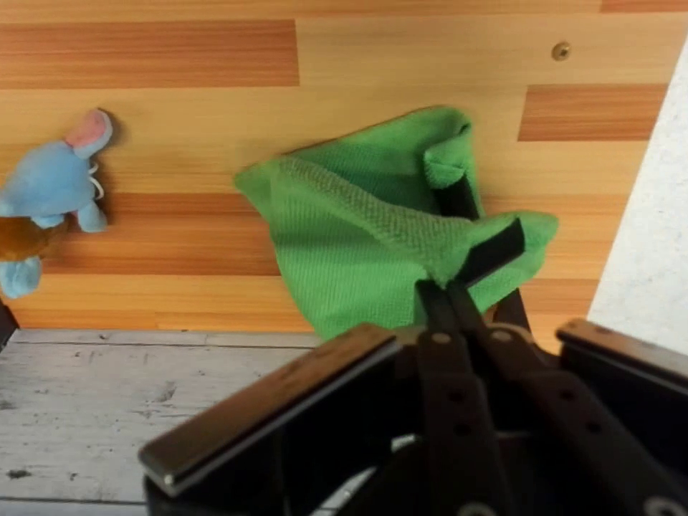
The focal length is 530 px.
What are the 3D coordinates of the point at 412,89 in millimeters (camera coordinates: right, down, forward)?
(33, -80, 251)

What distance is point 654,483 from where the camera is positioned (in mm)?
72

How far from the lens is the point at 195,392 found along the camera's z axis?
32.3 centimetres

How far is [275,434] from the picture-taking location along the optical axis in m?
0.09

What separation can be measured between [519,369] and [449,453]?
3.7 cm

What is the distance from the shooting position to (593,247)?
0.30 metres

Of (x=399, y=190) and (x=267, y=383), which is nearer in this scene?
(x=267, y=383)

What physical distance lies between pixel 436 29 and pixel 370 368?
7.01 inches

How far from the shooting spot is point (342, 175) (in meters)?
0.26

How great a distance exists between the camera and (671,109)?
0.28m

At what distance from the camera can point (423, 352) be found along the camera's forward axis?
0.394 ft

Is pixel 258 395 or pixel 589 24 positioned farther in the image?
pixel 589 24

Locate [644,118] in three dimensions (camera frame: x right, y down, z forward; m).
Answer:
(0.145, -0.067, 0.249)

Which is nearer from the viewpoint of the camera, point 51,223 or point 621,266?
point 51,223

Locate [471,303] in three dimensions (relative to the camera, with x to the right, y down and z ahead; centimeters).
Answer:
(3.6, 1.3, 14.9)

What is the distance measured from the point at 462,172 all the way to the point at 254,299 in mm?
165

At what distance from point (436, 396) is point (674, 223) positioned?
30.3 cm

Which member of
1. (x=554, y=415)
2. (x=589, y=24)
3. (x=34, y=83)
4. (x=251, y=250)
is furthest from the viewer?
(x=251, y=250)

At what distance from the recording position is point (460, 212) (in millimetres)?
241

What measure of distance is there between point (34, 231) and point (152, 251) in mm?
64

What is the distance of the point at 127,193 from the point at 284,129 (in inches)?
4.00

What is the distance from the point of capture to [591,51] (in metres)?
0.23

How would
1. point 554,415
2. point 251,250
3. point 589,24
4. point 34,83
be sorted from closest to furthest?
point 554,415
point 589,24
point 34,83
point 251,250
